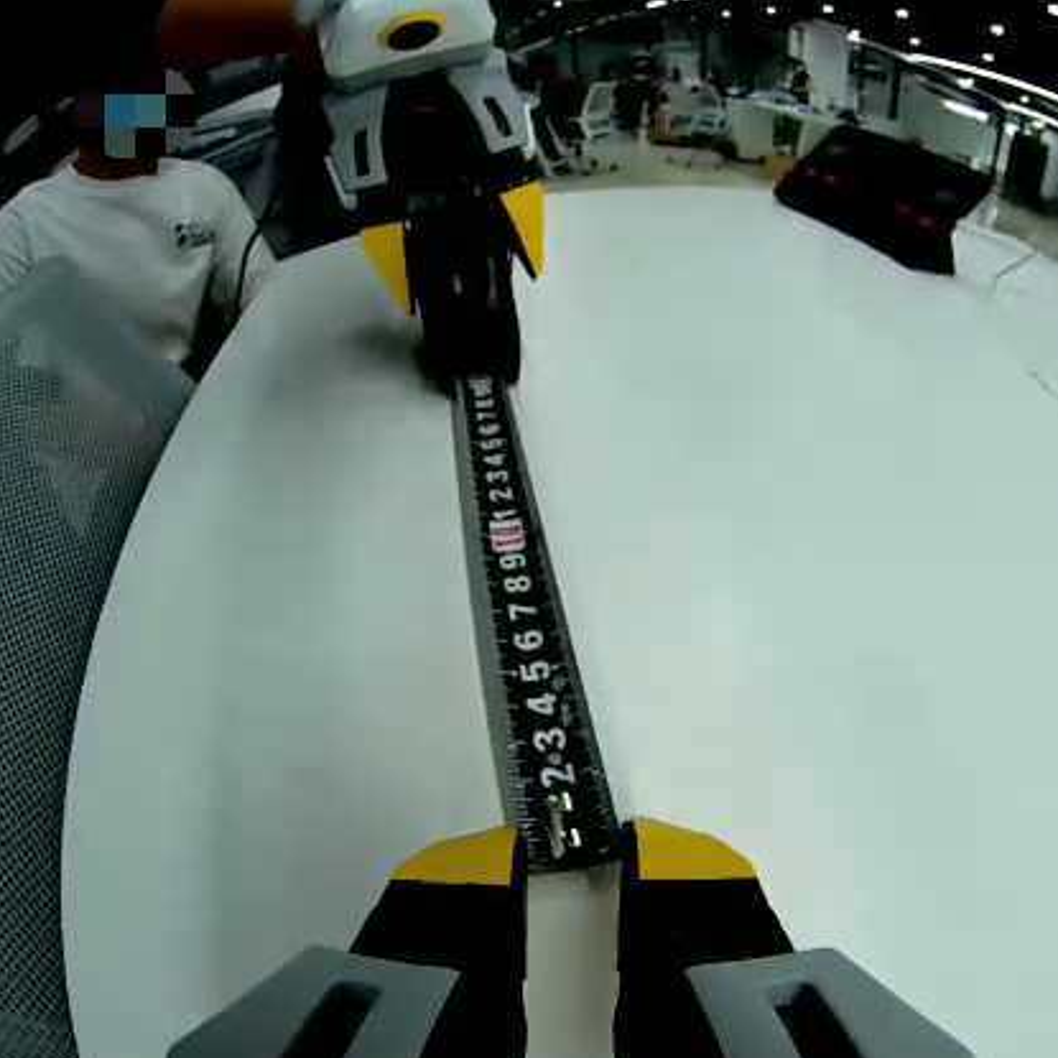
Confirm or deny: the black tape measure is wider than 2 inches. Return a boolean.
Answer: false
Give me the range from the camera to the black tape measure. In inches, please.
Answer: 5.1
